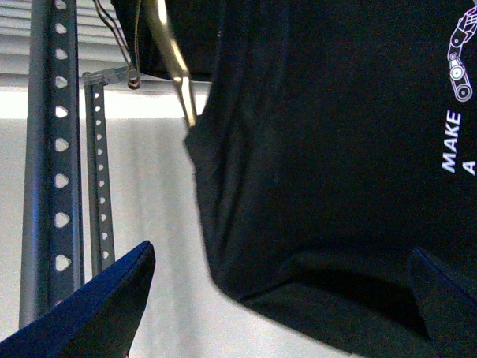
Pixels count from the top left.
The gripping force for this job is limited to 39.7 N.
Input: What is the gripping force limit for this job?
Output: The gripping force limit for this job is 39.7 N.
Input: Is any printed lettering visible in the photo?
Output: Yes, printed lettering is visible on the black material.
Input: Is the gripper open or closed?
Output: The gripper is open.
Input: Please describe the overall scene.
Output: A large piece of black material with white printed lettering and a white line graphic fills much of the view. Dark blue-grey bars with round fastener-like details run along the left side against a pale surface. A blurred yellowish strip is visible near the top, and two dark gripper fingers appear at the lower edge.
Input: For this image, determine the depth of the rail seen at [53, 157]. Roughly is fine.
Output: 386 mm
